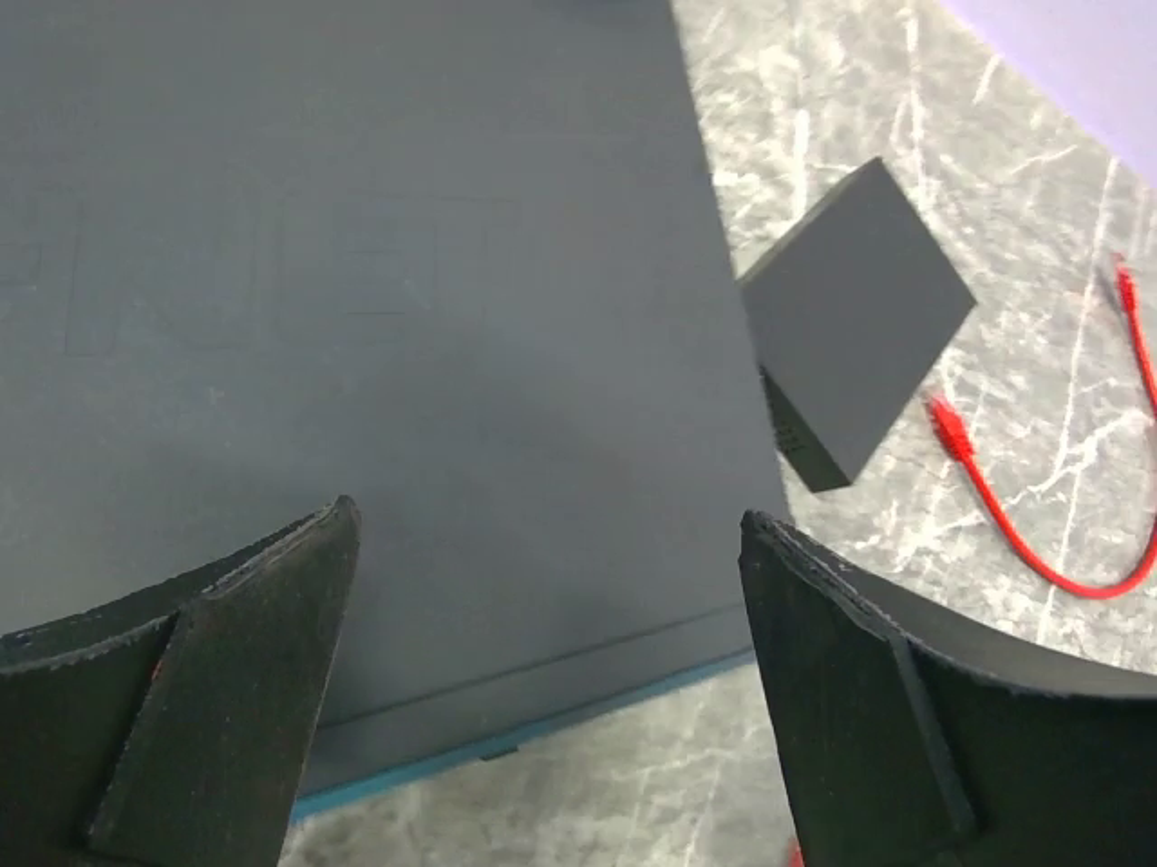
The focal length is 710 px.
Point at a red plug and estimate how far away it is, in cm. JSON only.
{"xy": [950, 428], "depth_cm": 38.2}
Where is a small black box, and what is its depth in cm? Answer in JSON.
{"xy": [857, 298], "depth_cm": 34.1}
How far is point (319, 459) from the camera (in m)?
0.20
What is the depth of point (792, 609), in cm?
11.6
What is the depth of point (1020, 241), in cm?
47.1
